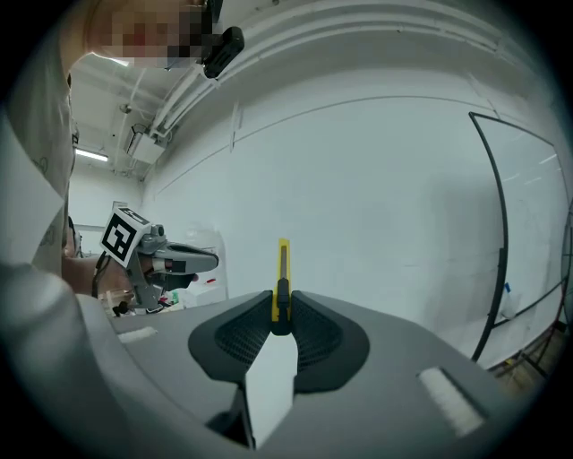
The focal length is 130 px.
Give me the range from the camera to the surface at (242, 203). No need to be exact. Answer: 100 centimetres.
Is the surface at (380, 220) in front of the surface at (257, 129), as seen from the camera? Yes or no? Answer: Yes.
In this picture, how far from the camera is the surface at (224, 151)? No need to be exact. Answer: 116 centimetres.
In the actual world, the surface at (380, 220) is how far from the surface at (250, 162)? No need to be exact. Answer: 98 centimetres.
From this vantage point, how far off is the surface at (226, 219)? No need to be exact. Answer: 107 centimetres.
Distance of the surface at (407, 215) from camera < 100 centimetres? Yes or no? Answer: Yes.
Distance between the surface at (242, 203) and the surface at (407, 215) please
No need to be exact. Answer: 106 centimetres.
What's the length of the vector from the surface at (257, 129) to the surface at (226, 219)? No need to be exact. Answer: 81 centimetres.
